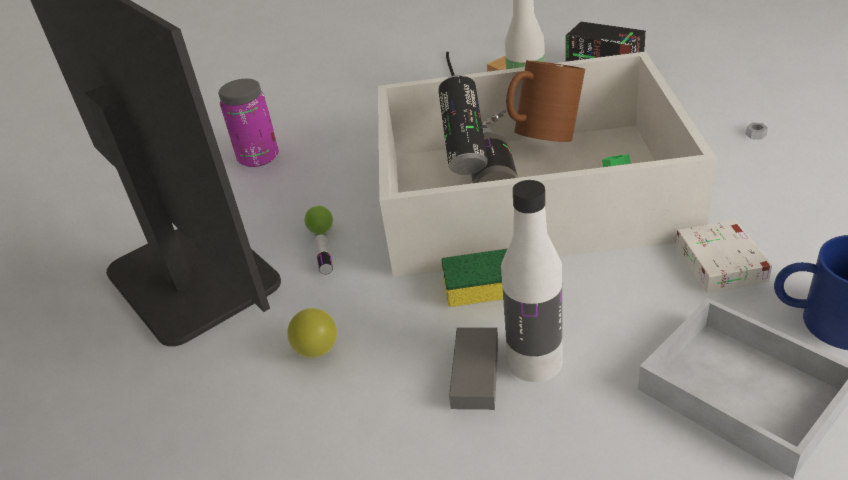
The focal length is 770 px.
> How much distance separates the camera from the ball located at (312, 333)?
85.9 centimeters.
> distance camera the tray located at (748, 384)
79.2 centimeters.
> Could you estimate how far the point at (461, 269) is from the camera?
93.6 centimeters.
> Checking: how far is the battery located at (323, 254) from my camera right now?
101.5 centimeters.
> What's the camera depth reading for the point at (611, 20)?
153.1 centimeters.
> In the actual world, the ball located at (312, 333) is how far from the battery located at (323, 254)?
17.8 centimeters.
> Estimate how far from the lens the point at (769, 358) is.
81.5 centimeters.
> I need to know: is the point at (658, 123) nearer the camera than the point at (285, 416) is?
No.
